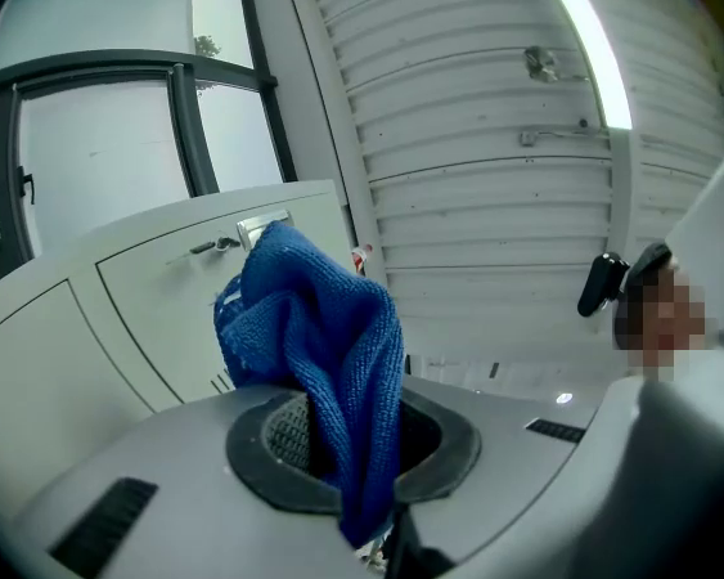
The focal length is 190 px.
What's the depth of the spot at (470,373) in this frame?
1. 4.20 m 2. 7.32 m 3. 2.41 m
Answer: 1.
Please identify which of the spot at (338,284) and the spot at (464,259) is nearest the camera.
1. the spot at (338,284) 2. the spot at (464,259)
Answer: 1.
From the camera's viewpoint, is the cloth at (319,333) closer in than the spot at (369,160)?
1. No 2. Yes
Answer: 2.
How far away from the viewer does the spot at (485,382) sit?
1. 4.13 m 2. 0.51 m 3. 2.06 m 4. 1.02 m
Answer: 1.
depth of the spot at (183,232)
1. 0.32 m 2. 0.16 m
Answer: 2.
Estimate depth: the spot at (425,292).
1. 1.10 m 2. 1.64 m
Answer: 2.
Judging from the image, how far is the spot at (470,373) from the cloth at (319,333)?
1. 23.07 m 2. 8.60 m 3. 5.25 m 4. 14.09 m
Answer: 3.
